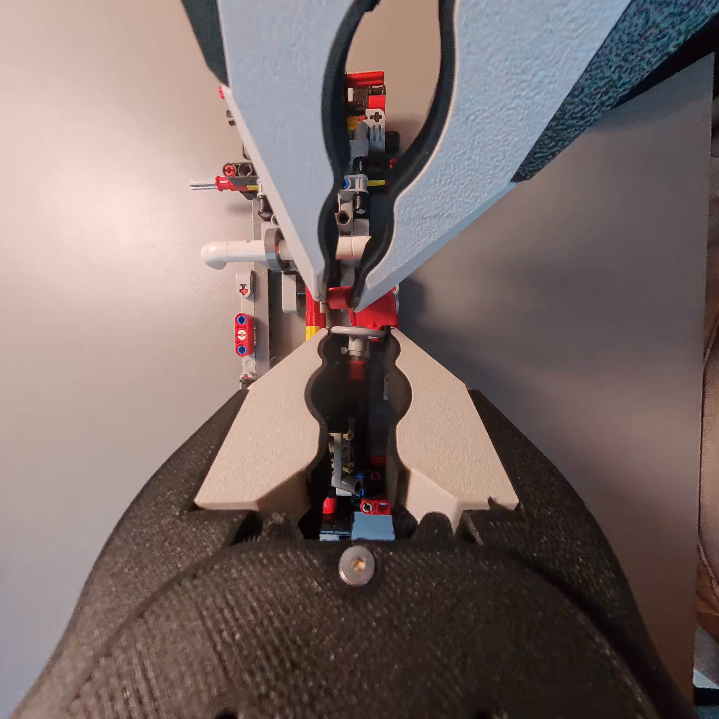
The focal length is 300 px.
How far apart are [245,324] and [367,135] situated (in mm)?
110

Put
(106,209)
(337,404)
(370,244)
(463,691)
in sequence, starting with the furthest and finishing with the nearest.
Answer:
(106,209)
(337,404)
(370,244)
(463,691)

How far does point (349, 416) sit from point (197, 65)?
218 millimetres

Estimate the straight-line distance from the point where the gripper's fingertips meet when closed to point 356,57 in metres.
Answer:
0.154

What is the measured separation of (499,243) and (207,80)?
19.2cm

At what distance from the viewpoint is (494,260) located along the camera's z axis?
16.9cm

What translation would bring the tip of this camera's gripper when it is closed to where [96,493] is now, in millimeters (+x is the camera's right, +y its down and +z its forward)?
(-170, 101, 43)

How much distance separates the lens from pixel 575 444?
17.2 cm

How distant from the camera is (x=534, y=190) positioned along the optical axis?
6.48 inches

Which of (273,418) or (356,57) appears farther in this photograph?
(356,57)

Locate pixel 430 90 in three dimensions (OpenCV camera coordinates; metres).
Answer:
(0.039, -0.147, 0.165)

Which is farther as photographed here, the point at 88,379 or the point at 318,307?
the point at 88,379

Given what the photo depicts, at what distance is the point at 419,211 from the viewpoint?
0.073m

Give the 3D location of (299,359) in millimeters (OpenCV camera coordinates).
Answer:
(-22, 0, 109)

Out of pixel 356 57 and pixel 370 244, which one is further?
pixel 356 57

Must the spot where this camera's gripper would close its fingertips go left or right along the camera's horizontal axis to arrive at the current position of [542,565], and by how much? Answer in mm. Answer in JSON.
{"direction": "right", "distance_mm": 33}

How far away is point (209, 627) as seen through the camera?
4.3 cm

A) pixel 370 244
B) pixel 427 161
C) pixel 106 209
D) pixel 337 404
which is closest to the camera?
pixel 427 161

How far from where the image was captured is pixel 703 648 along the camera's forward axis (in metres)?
0.181

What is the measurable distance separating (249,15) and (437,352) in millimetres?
149

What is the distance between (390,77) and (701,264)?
0.641 ft

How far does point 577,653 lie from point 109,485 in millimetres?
248

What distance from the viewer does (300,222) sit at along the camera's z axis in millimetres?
79

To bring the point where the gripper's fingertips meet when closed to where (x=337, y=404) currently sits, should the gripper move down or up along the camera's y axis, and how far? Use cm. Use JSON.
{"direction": "down", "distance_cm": 3.5}

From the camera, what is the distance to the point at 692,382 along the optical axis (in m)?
0.164

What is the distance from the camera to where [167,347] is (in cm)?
18.6

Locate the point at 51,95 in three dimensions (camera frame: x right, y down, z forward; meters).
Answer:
(-0.185, -0.159, 0.181)
